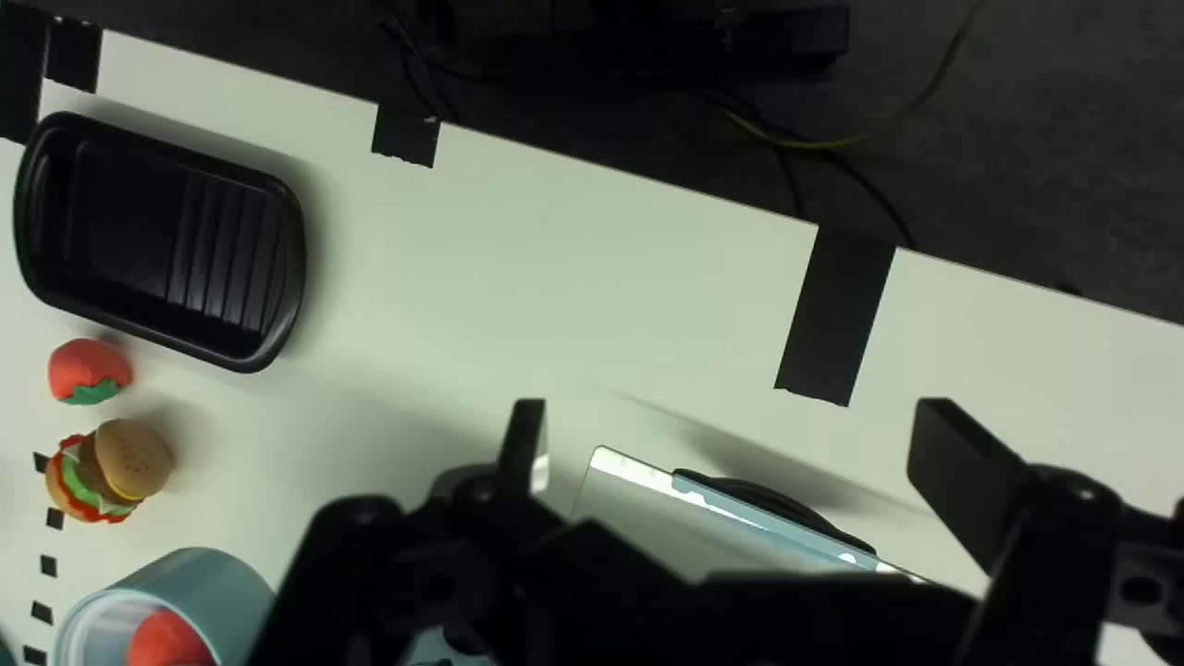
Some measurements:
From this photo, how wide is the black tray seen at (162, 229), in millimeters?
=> Roughly 153 mm.
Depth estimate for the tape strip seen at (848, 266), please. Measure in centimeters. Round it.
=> Roughly 44 cm.
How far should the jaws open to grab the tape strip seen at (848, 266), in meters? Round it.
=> Roughly 0.05 m.
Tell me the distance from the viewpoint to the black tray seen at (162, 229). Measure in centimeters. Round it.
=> Roughly 54 cm.
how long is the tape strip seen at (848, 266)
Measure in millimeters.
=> Roughly 112 mm.
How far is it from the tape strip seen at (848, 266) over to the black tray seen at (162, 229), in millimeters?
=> Roughly 520 mm.
